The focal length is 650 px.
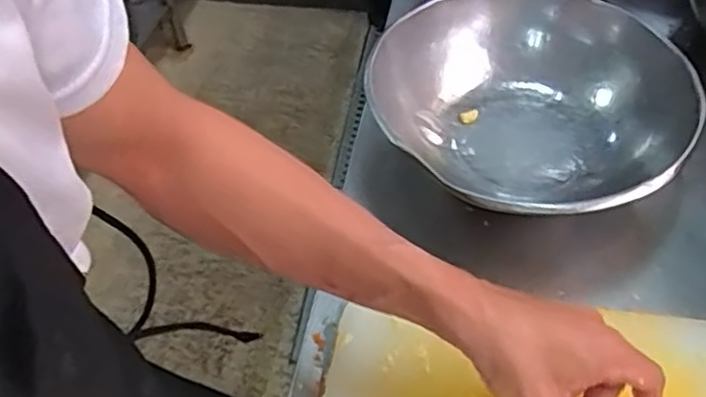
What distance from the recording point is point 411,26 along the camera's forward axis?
0.693 meters

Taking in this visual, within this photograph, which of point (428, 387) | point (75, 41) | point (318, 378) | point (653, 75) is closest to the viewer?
point (75, 41)

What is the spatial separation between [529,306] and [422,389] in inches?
5.14

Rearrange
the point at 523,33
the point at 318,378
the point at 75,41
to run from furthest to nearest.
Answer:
the point at 523,33 > the point at 318,378 > the point at 75,41

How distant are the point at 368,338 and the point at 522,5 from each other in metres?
0.422

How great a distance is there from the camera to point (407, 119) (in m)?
0.667

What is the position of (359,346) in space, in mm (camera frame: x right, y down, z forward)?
(7, 113, 511)

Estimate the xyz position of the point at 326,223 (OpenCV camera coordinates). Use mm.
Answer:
(-15, 14, 399)

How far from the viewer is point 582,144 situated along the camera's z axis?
2.177 ft

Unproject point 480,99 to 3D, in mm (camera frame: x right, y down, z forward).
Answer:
(145, -113, 717)

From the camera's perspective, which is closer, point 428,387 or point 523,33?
point 428,387

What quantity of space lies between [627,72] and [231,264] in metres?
1.201

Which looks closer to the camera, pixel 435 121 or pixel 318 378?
pixel 318 378

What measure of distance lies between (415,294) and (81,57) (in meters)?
0.217

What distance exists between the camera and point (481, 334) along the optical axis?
1.236ft

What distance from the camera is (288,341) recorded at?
5.123 ft

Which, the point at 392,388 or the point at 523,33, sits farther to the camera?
the point at 523,33

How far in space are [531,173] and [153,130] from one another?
0.395 metres

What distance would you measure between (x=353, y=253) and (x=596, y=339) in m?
0.152

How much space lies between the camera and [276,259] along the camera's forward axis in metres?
0.408

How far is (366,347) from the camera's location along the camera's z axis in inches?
20.08

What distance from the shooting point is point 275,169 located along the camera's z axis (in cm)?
41.2

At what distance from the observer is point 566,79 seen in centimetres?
69.0
